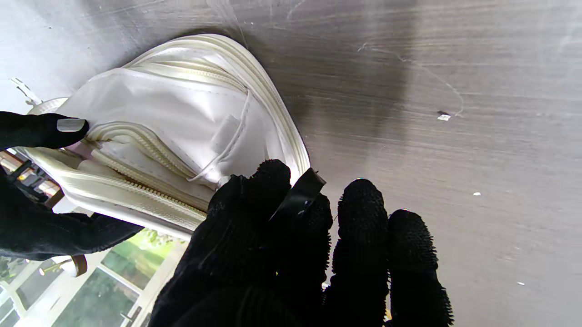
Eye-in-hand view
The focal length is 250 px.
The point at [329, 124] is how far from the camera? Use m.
0.159m

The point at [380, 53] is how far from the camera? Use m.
0.110m

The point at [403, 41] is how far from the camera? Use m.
0.102m

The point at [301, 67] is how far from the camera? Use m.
0.134m

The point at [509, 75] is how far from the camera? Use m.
0.094m

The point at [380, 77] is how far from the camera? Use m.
0.118m

